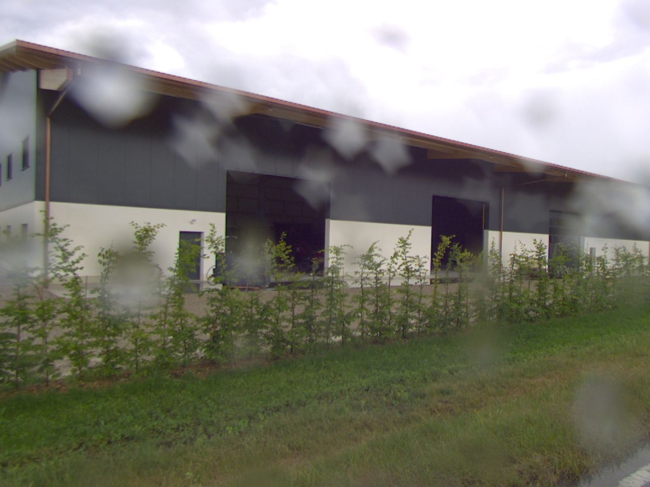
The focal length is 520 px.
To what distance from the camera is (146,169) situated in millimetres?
22869

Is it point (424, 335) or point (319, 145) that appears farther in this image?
point (319, 145)

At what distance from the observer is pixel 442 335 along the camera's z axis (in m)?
9.49

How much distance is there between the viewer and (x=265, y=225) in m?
50.8

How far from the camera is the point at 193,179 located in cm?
2401

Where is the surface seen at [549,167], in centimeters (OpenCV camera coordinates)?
(1470, -481, 3305)

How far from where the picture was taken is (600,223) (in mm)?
45694

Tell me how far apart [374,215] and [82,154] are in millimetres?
15112

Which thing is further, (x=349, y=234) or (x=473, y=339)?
(x=349, y=234)

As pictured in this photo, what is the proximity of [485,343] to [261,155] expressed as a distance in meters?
18.5

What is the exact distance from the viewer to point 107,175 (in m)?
22.0

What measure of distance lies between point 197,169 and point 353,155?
904 centimetres

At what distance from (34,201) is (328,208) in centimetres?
1347

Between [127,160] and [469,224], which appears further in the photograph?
[469,224]

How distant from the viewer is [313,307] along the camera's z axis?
8.00m

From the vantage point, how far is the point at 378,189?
30.3 meters

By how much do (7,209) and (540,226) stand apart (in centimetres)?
3503

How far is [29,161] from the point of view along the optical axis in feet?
71.0

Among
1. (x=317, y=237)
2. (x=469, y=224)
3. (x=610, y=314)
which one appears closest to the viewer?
(x=610, y=314)

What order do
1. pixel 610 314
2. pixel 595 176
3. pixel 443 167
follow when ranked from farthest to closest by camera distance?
1. pixel 595 176
2. pixel 443 167
3. pixel 610 314

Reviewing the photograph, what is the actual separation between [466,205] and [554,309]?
57487 mm

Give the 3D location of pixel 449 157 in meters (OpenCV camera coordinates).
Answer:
(8.23, -5.42, 33.77)

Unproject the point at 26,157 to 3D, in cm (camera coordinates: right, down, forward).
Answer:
(-1262, -349, 2362)
